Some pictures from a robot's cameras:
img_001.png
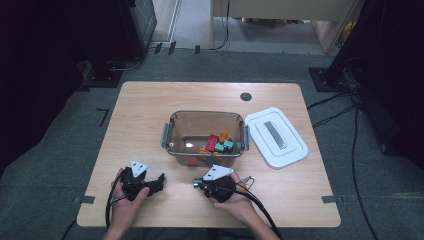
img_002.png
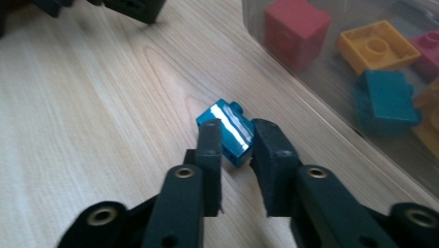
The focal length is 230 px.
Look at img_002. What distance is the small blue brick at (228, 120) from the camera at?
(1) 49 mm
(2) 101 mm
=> 2
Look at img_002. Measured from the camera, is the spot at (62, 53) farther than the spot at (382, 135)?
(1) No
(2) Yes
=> 2
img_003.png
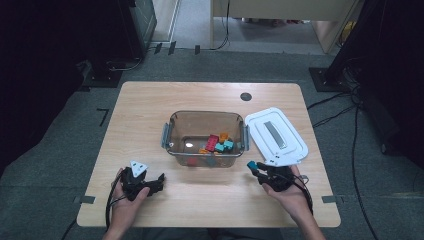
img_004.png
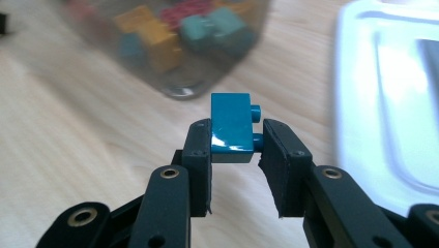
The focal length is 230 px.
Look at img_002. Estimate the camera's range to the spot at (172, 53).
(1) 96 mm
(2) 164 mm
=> 2
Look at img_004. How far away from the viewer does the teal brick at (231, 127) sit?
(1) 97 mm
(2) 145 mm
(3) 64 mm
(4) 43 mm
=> 1
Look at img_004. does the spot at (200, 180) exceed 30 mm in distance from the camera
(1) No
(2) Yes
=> 2
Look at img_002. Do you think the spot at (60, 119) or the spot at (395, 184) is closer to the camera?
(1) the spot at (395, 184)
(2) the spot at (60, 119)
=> 1
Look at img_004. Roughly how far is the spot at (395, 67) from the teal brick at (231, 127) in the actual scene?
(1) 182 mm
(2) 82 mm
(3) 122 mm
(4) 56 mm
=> 1
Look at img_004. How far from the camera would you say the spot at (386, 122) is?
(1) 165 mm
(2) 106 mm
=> 1
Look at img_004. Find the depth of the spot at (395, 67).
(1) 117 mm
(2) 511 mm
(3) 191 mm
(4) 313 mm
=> 3
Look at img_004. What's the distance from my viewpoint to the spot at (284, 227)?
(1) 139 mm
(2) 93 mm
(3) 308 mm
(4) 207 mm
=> 1
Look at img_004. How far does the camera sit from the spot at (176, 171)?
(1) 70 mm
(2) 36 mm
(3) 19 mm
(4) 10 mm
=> 1
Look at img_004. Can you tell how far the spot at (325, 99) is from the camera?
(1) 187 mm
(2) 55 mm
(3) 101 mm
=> 1
